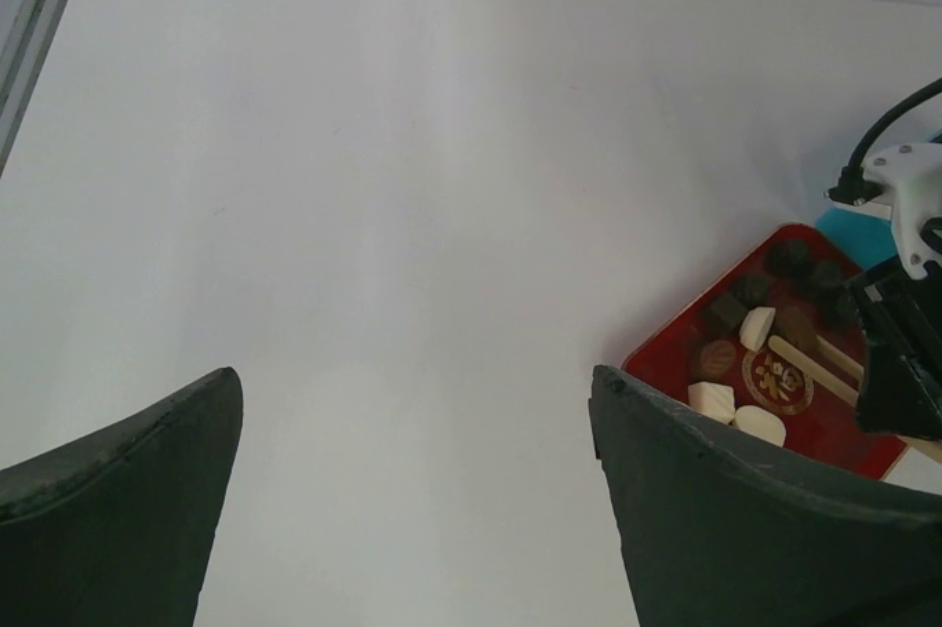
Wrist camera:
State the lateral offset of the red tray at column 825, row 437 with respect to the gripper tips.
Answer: Right 28.9 centimeters.
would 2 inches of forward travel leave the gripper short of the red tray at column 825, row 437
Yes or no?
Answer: Yes.
